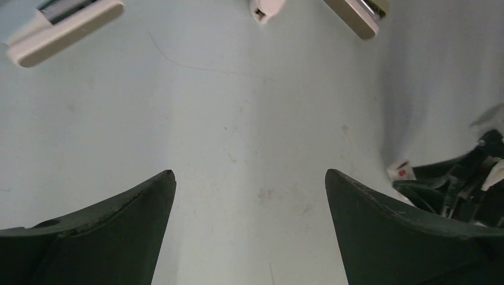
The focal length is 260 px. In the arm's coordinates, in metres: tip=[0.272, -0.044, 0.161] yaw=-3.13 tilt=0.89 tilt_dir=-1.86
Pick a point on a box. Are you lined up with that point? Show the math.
Box: pixel (399, 170)
Spot straight below the gripper: (204, 152)
Error right in the image: about 0.291 m
Error up in the image: about -0.034 m
Image right, in the arm's axes = (cos(yaw), sin(yaw)) = (cos(-3.13), sin(-3.13)) = (-1.000, -0.012)
Image up, in the arm's axes = (-sin(yaw), cos(yaw)) = (0.012, -1.000)
Move = error right * image right + error up * image up = 0.291 * (-1.000, -0.012) + (-0.034) * (0.012, -1.000) = (-0.291, 0.031) m
New position = tip + move = (0.272, -0.044) + (-0.291, 0.031) = (-0.019, -0.013) m
Length of the move = sqrt((-0.291)^2 + 0.031^2) = 0.293 m
Lined up (within 0.02 m)? 0.293 >= 0.02, so no
